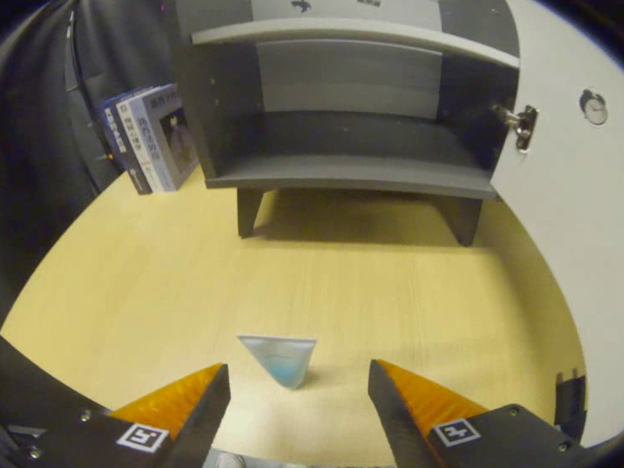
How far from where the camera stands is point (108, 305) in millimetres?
305

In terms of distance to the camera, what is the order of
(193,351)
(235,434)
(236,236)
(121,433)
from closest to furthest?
(121,433) → (235,434) → (193,351) → (236,236)

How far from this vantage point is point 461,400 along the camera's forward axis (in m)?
0.086

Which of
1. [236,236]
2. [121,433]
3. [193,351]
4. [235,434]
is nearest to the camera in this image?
[121,433]

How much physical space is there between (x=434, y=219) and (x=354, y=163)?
19.0 cm

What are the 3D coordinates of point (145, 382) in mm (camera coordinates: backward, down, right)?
(-229, 189, -192)

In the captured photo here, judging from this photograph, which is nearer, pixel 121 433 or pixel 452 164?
pixel 121 433

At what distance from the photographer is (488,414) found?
6.5 centimetres

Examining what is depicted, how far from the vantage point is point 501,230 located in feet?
1.351

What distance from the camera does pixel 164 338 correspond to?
273 millimetres

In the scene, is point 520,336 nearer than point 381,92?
Yes

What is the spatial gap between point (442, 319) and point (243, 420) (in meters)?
0.260

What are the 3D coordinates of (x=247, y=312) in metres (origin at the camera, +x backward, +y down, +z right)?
(-0.304, 0.105, -0.076)

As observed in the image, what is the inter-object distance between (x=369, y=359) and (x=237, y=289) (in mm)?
185

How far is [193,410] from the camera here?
83 mm

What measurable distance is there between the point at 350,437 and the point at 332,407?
4.3 cm

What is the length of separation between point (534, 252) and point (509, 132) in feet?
0.868

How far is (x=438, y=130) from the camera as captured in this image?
0.456m

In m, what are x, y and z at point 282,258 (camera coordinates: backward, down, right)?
(-0.365, 0.038, -0.039)

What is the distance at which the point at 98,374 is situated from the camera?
225 mm

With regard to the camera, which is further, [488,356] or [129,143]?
[129,143]

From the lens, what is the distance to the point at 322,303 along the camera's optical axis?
12.35 inches

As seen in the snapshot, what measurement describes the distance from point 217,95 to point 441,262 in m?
0.387
